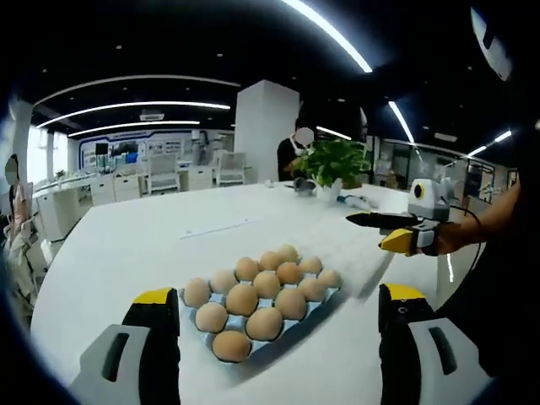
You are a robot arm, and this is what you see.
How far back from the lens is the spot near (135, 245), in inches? 14.5
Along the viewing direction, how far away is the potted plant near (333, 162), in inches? 32.0
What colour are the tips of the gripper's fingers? Yellow and black
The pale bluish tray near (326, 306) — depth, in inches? 10.0
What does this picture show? A wide-angle view of a bright office with a tray of eggs on a large white table, gripper fingers in the foreground, a leafy green plant further back and a person's arm with a yellow and black gripper on the right.
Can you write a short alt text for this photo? A tray of brown eggs sits on a white table between gripper fingers in an office.
